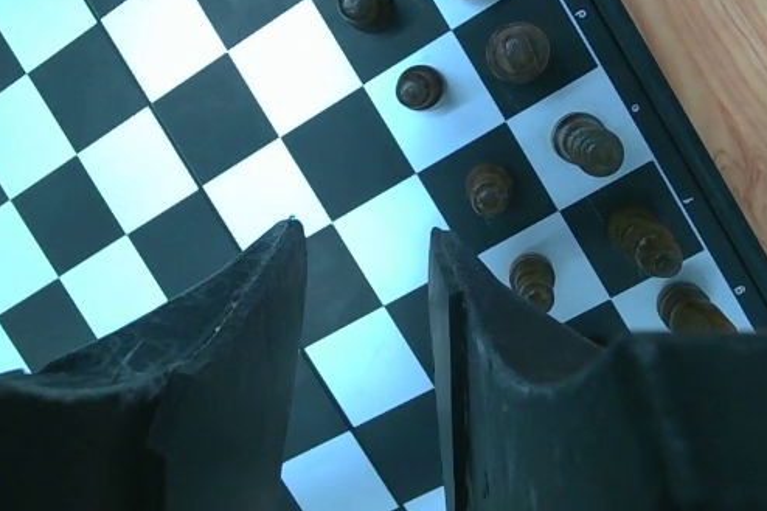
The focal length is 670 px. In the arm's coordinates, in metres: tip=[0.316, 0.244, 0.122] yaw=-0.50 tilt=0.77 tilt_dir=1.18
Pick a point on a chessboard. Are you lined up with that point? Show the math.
Chessboard: at (159, 31)
Going straight down, the gripper lands at: (404, 182)
Error right in the picture: about -0.088 m
Error up in the picture: about 0.055 m
Picture right, in the arm's axes = (cos(yaw), sin(yaw)) = (cos(-0.50), sin(-0.50)) = (0.878, -0.479)
Picture up, in the arm's axes = (-sin(yaw), cos(yaw)) = (0.479, 0.878)
Move = error right * picture right + error up * picture up = -0.088 * (0.878, -0.479) + 0.055 * (0.479, 0.878) = (-0.051, 0.090) m
Target = tip + move = (0.316, 0.244) + (-0.051, 0.090) = (0.265, 0.334) m
Distance to move = sqrt((-0.051)^2 + 0.090^2) = 0.103 m
Lined up (within 0.02 m)? 0.103 >= 0.02, so no
